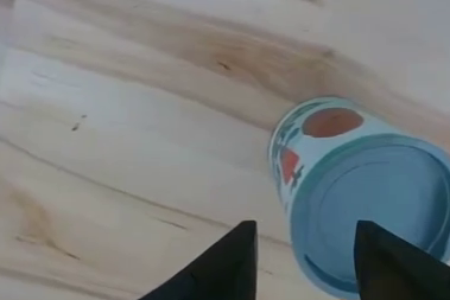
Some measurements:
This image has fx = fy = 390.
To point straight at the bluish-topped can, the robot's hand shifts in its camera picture up.
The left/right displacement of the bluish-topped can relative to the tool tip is 2 cm right.
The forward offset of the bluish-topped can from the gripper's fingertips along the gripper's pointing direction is 3 cm.
